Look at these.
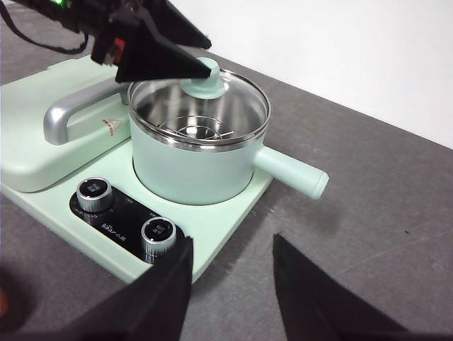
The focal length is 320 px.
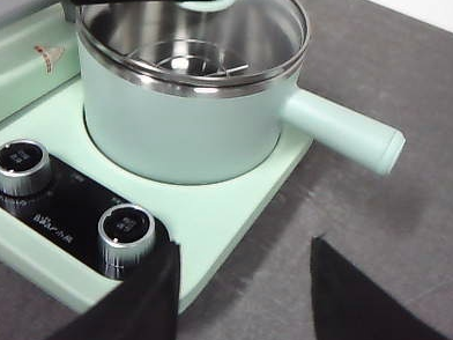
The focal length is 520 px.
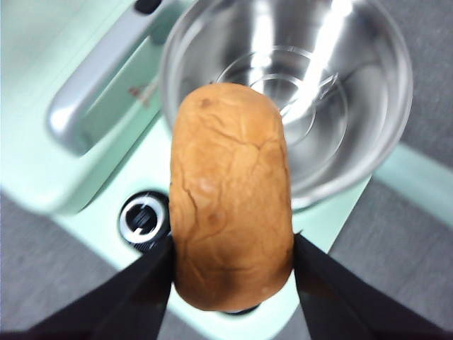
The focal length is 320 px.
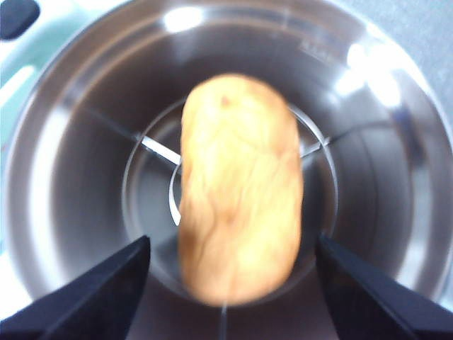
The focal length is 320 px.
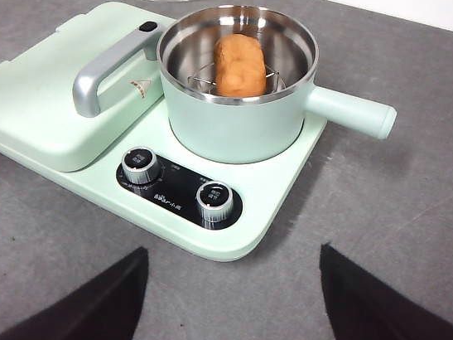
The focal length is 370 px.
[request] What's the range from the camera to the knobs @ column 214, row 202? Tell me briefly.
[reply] It's about 33.3 centimeters away.
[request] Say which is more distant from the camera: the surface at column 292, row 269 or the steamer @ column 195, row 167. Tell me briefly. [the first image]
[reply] The steamer @ column 195, row 167 is further away.
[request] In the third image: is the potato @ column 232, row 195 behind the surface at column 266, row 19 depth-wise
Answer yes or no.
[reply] no
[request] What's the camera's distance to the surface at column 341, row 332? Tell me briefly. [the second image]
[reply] Around 9.7 centimeters.
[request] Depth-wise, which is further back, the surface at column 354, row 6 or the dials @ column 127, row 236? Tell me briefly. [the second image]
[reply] I think the surface at column 354, row 6.
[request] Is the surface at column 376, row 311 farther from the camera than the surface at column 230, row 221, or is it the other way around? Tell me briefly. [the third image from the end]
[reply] The surface at column 230, row 221 lies farther out.
